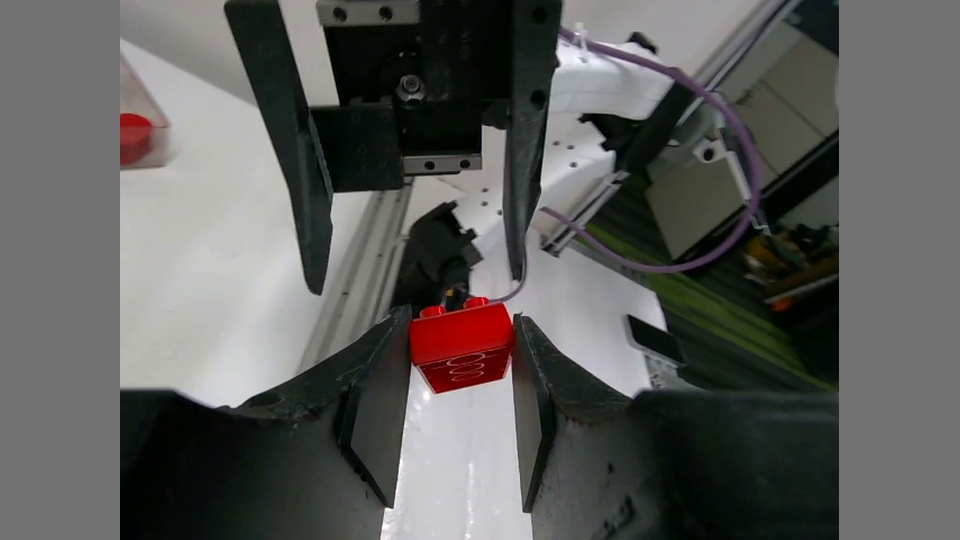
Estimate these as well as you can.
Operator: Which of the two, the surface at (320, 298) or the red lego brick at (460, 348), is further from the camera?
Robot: surface at (320, 298)
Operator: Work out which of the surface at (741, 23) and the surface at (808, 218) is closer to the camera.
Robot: surface at (741, 23)
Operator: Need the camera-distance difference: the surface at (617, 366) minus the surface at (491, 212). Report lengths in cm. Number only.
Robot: 25.9
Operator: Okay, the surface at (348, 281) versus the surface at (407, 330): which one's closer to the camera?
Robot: surface at (407, 330)
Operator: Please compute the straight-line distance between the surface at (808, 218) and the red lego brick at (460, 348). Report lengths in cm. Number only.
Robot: 447.0
